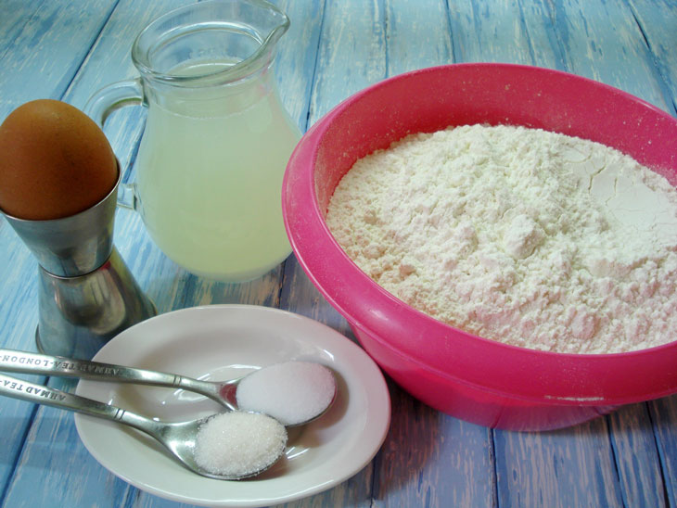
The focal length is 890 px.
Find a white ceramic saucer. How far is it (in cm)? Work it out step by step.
Pixel: (234, 358)
Endpoints: (78, 394), (389, 408)
Size in pixels = sqrt((389 - 78)^2 + (408 - 394)^2) = 311 px
Physical size: about 13.4 cm
Distance from the camera = focal length * physical size / size in pixels = 890 * 13.4 / 311 = 38.3 cm
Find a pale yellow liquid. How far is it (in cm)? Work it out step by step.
Pixel: (218, 181)
Endpoints: (218, 64), (218, 279)
Size in pixels = 279 - 64 = 215 px
Physical size: about 9.7 cm
Distance from the camera = focal length * physical size / size in pixels = 890 * 9.7 / 215 = 40.2 cm
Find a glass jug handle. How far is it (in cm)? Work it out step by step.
Pixel: (103, 112)
Endpoints: (113, 82), (125, 207)
Size in pixels = sqrt((125 - 113)^2 + (207 - 82)^2) = 126 px
Physical size: about 5.5 cm
Distance from the camera = focal length * physical size / size in pixels = 890 * 5.5 / 126 = 38.8 cm
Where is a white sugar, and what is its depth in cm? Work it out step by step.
Pixel: (288, 391)
Endpoints: (236, 396), (335, 387)
Size in pixels = sqrt((335 - 236)^2 + (396 - 387)^2) = 99 px
Physical size: about 4.2 cm
Distance from the camera = focal length * physical size / size in pixels = 890 * 4.2 / 99 = 37.8 cm
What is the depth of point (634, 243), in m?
0.39
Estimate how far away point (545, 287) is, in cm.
36.5
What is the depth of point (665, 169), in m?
0.43
